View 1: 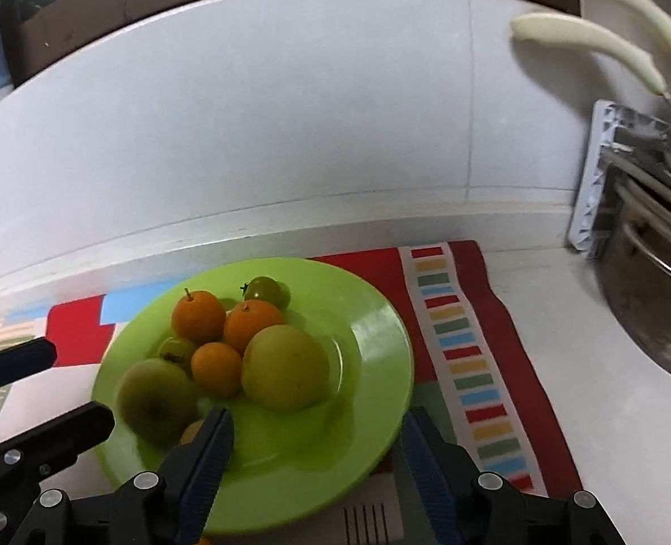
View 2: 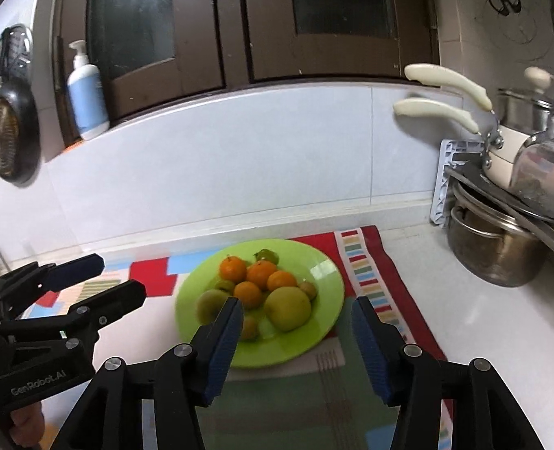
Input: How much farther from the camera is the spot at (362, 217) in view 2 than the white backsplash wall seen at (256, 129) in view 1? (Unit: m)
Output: 0.151 m
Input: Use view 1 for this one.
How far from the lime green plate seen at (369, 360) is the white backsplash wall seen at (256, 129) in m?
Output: around 0.193 m
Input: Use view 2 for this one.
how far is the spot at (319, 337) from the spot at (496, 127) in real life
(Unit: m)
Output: around 0.367 m
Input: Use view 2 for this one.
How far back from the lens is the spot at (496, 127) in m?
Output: around 0.230 m
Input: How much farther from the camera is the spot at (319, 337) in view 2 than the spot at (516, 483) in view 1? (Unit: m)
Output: 0.095 m
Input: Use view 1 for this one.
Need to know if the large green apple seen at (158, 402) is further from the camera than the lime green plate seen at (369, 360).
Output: no
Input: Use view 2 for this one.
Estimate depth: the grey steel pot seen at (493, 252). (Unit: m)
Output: around 0.248 m
